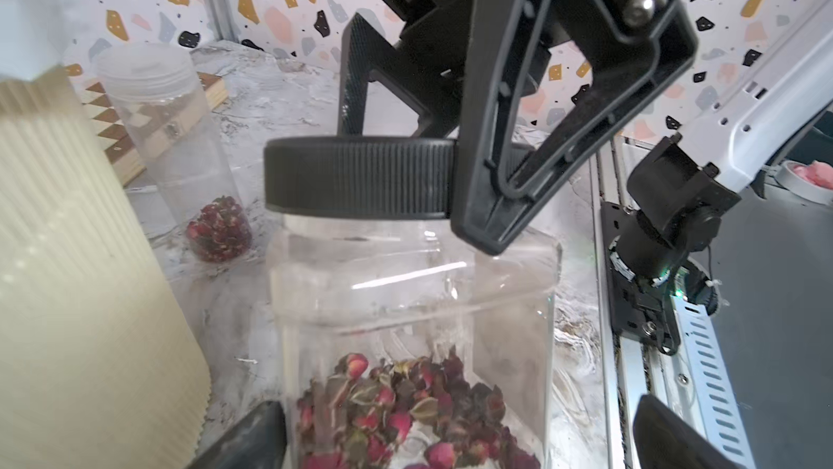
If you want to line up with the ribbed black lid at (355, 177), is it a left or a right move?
left
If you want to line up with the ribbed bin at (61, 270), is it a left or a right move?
left
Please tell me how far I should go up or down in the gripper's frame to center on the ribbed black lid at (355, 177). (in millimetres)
up: 59 millimeters
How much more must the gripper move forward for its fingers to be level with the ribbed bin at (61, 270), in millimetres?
around 37 millimeters
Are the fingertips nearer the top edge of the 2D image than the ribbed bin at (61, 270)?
no
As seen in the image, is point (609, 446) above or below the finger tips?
below
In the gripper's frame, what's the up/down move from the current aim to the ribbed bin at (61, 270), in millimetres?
up: 19 millimeters
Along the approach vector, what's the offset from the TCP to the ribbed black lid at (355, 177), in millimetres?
around 13 millimeters
